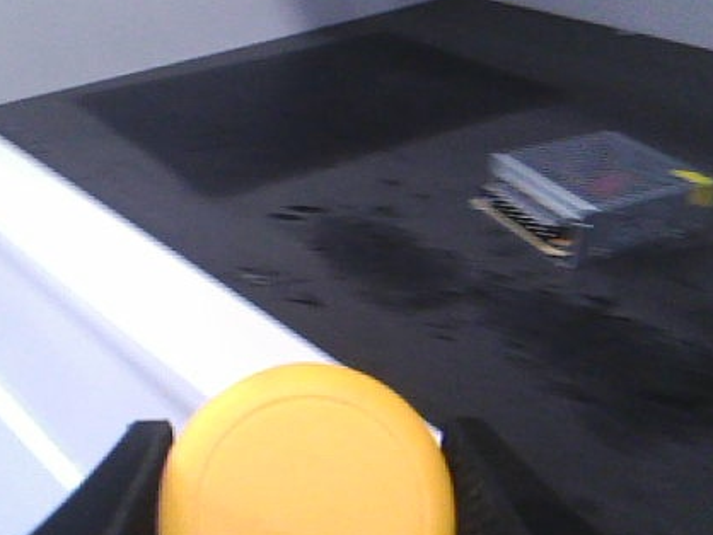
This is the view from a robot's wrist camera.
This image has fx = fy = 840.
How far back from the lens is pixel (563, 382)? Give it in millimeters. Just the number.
456
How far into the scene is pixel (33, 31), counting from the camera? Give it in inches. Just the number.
31.7
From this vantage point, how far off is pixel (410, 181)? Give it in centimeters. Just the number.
66.3
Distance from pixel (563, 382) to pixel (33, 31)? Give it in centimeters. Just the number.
61.9
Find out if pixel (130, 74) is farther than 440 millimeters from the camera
Yes.
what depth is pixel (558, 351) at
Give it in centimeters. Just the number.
47.8
